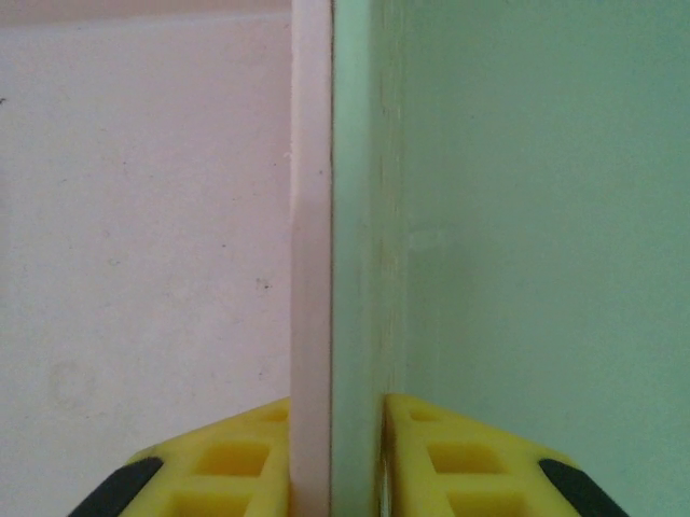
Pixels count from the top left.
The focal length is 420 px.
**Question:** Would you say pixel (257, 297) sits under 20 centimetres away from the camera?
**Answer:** Yes.

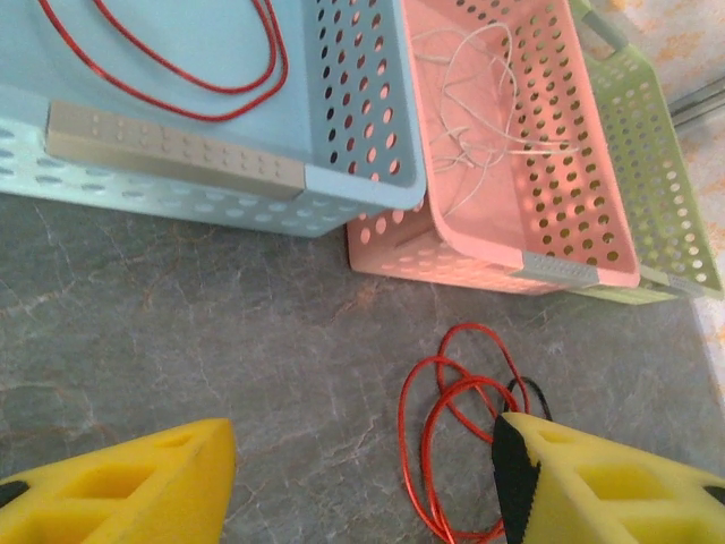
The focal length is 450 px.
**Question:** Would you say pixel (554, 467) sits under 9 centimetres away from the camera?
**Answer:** Yes.

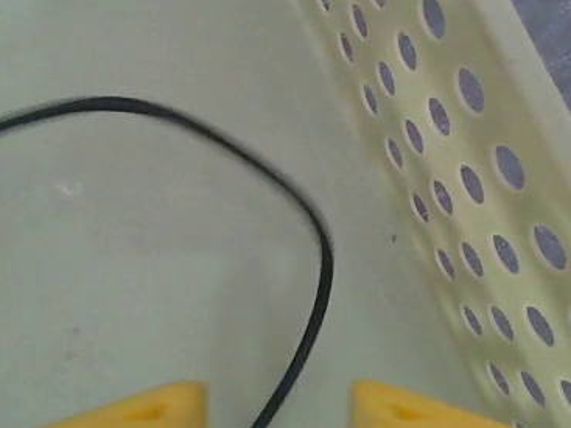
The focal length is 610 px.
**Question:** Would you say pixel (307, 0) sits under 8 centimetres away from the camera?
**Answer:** No.

